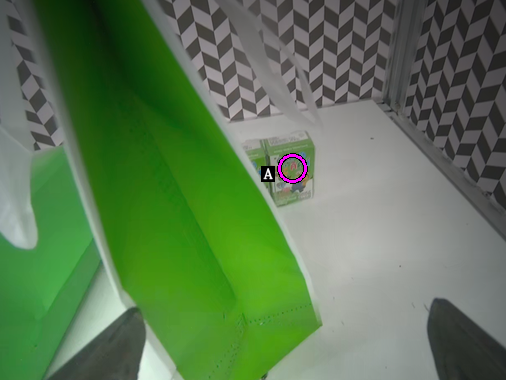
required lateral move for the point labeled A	right
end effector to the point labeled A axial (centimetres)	20.5
